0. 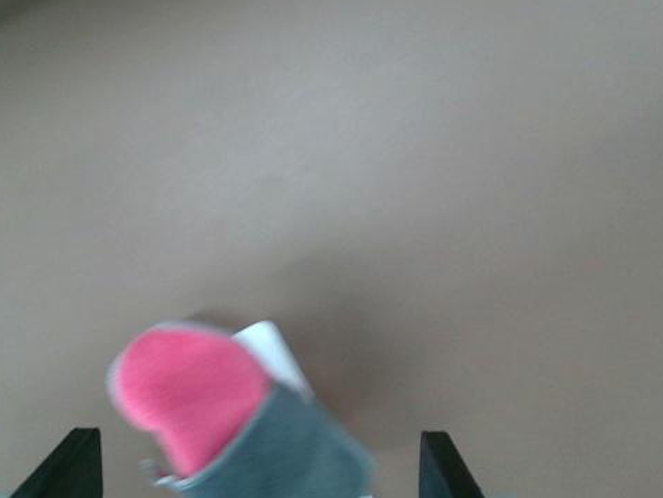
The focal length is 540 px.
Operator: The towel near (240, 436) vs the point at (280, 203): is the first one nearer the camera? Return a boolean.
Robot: true
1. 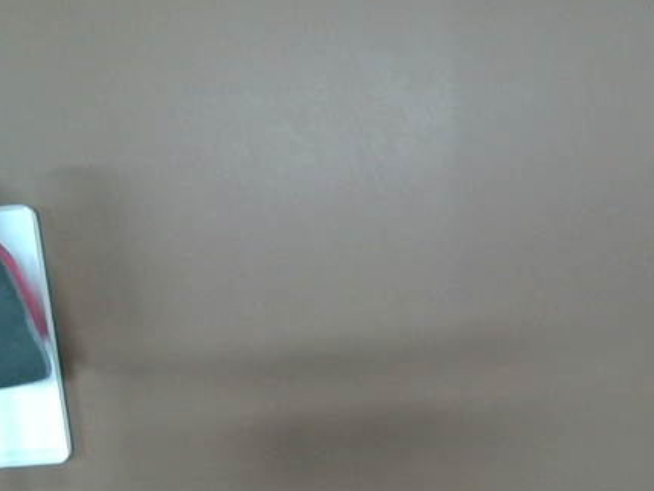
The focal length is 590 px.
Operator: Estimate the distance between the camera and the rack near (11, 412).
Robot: about 21.5 inches
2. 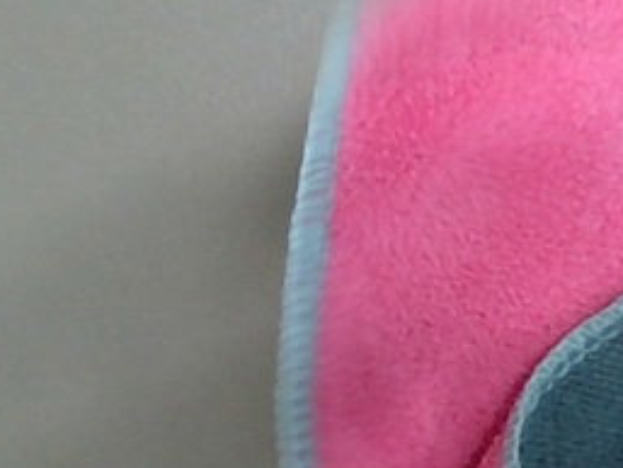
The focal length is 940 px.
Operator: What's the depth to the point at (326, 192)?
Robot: about 7.6 inches
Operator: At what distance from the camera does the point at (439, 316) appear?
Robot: about 7.0 inches
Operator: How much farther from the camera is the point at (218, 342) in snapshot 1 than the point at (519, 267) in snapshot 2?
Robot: 13.9 inches
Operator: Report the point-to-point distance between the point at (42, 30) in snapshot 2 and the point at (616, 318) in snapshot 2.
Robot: about 8.2 inches
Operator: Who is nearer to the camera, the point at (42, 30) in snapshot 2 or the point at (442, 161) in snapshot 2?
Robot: the point at (442, 161) in snapshot 2
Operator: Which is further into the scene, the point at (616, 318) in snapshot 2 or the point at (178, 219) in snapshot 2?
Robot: the point at (178, 219) in snapshot 2
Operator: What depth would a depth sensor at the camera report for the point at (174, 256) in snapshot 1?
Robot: about 21.0 inches
